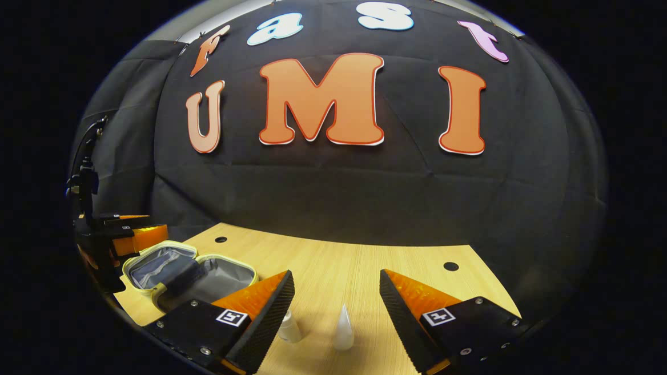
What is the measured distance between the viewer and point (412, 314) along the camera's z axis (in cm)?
7.1

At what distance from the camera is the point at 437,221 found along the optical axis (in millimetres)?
512

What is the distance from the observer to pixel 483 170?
0.423m

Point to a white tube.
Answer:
(343, 327)

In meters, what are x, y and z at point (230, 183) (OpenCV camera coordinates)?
(-0.373, -0.025, 0.619)

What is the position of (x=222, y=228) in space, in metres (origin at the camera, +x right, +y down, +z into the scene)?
(-0.480, 0.191, 0.699)

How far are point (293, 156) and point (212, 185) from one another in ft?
1.313

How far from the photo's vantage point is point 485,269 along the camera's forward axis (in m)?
0.371

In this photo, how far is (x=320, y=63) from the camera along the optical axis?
41.0cm

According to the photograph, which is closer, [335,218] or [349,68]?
[349,68]

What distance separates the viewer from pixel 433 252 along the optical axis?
51.4cm

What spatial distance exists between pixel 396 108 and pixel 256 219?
0.622 metres

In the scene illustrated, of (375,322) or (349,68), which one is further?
(349,68)

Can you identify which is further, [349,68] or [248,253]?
[248,253]

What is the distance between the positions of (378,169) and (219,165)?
0.550 metres

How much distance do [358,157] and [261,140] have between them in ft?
0.952

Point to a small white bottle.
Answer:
[290,327]

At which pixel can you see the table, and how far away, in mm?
(333, 255), 539 mm

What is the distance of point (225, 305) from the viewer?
0.074 metres

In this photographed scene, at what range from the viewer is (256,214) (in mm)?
646

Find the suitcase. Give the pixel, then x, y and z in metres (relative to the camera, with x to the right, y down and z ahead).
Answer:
(196, 273), at (-0.356, 0.238, 0.337)
